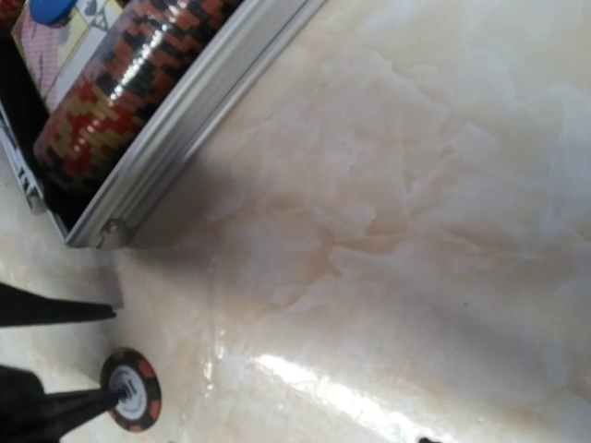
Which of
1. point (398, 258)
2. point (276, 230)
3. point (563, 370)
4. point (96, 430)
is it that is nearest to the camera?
point (563, 370)

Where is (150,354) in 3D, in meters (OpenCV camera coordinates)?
(-0.064, 0.061, 0.206)

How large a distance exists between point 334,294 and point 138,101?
10.2 centimetres

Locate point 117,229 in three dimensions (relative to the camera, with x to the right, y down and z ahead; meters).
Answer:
(-0.076, 0.003, 0.201)

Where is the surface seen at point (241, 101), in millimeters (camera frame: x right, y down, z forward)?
(-20, -49, 188)

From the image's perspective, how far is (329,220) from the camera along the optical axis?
6.58 inches

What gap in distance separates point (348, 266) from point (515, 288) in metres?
0.056

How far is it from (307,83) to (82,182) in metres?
0.099

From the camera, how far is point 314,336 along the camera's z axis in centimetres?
16.8

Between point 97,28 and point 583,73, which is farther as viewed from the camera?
point 97,28

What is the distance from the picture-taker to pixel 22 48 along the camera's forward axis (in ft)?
0.754

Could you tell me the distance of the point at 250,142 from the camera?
185mm

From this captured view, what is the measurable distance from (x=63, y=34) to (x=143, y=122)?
83 millimetres

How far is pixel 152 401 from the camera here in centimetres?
20.3

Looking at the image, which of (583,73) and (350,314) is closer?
(583,73)

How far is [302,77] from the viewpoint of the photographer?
0.175 metres

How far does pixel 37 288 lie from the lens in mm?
252

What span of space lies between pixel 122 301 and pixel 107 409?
5.1cm

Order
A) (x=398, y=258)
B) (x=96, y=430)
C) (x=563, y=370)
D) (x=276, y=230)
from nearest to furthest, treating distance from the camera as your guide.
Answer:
(x=563, y=370), (x=398, y=258), (x=276, y=230), (x=96, y=430)

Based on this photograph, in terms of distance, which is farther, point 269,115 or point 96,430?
point 96,430

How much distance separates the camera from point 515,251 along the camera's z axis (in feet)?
0.448

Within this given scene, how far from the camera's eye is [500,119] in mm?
140

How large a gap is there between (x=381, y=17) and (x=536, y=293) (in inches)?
4.25
